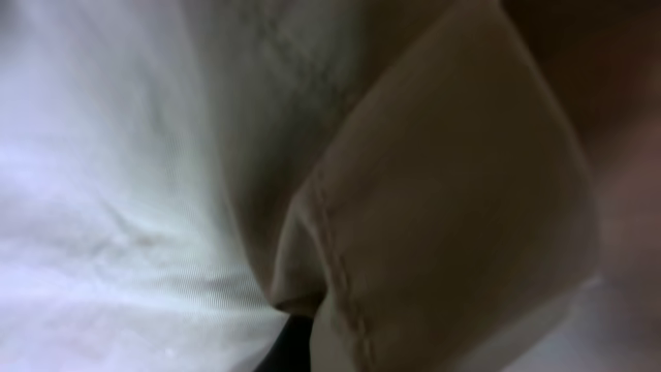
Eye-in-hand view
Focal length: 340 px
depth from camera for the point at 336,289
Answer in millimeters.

81 millimeters

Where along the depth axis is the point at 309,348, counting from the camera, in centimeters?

6.2 centimeters

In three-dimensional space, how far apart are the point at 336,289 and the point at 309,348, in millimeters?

21 millimeters

